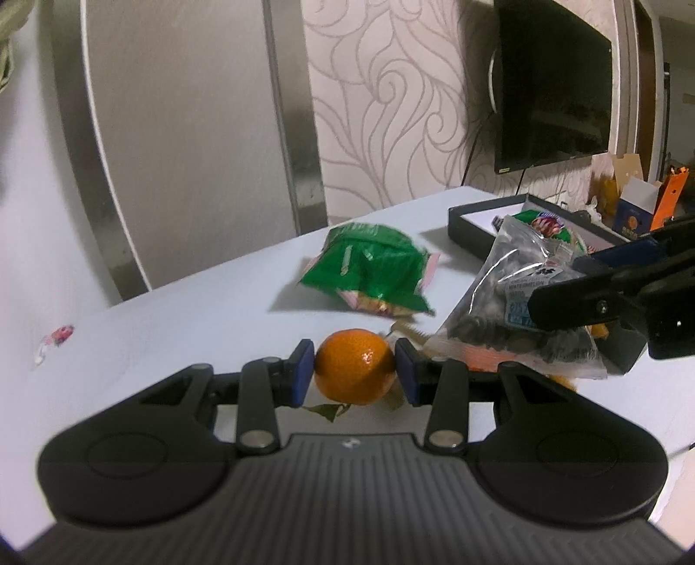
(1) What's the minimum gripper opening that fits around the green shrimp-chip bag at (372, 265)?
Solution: 8.7 centimeters.
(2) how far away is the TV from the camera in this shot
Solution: 71.6 centimeters.
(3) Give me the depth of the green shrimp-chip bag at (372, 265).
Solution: 29.5 centimeters.
